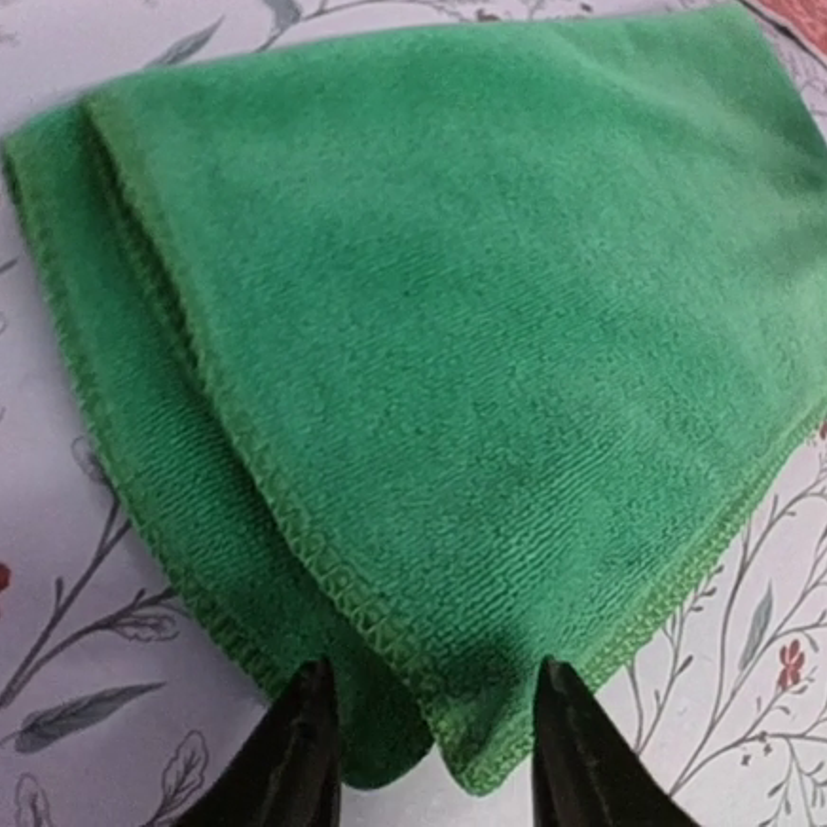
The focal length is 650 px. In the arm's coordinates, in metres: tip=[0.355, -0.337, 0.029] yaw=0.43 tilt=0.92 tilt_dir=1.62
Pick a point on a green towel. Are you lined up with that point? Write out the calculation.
Green towel: at (454, 325)
Spot straight below the gripper: (427, 687)
Gap right in the picture ≈ 0.007 m
Gap up in the picture ≈ 0.067 m
Picture right, in the arm's axes = (cos(yaw), sin(yaw)) = (cos(0.43), sin(0.43)) = (0.909, 0.417)
Picture up, in the arm's axes = (-sin(yaw), cos(yaw)) = (-0.417, 0.909)
Move = gap right * picture right + gap up * picture up = 0.007 * (0.909, 0.417) + 0.067 * (-0.417, 0.909) = (-0.022, 0.064) m
Target = tip + move = (0.355, -0.337) + (-0.022, 0.064) = (0.333, -0.273) m
Length of the move = sqrt((-0.022)^2 + 0.064^2) = 0.068 m
Lined up (within 0.02 m)? 0.068 >= 0.02, so no
